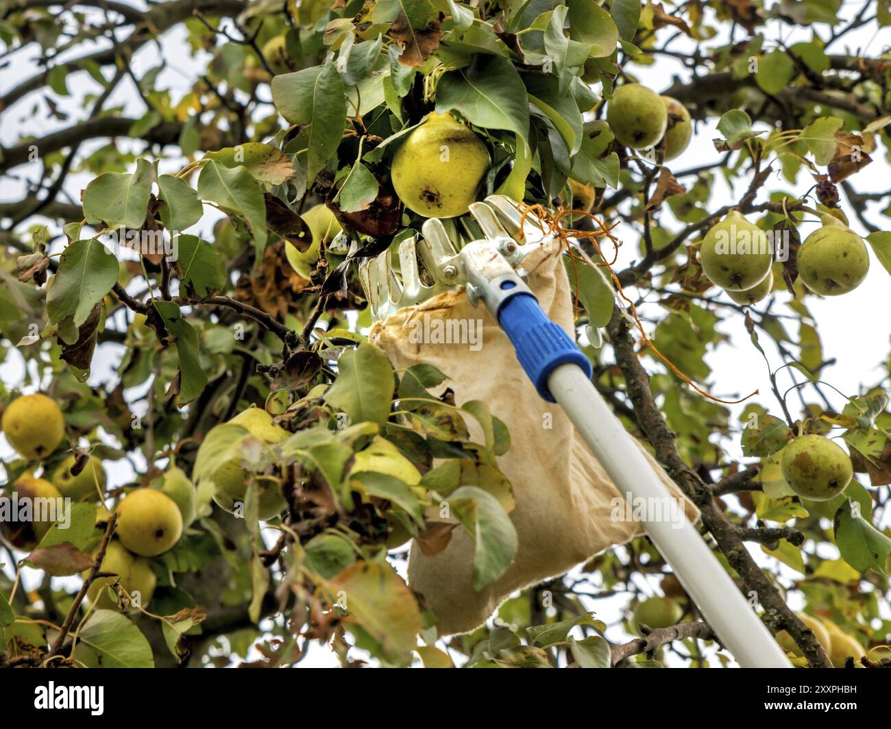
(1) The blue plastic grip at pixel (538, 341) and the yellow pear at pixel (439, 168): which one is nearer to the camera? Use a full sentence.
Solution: In this photo, of the blue plastic grip at pixel (538, 341) and the yellow pear at pixel (439, 168), the one closer to the camera is the blue plastic grip.
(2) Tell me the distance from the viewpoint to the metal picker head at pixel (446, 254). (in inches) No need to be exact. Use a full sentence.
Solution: Relative to the camera, the metal picker head at pixel (446, 254) sits at a depth of 46 in.
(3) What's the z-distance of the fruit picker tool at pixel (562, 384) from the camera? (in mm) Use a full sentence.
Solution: Measured from the camera, the fruit picker tool at pixel (562, 384) is 1037 mm away.
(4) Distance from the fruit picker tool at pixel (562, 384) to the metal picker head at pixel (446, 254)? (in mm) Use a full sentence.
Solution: The metal picker head at pixel (446, 254) and the fruit picker tool at pixel (562, 384) are 196 mm apart.
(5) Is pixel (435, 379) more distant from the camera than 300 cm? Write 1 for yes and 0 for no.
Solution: 0
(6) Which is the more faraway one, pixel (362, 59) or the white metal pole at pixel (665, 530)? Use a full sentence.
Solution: Comparing how far pixel (362, 59) and the white metal pole at pixel (665, 530) are from the camera, the farther is pixel (362, 59).
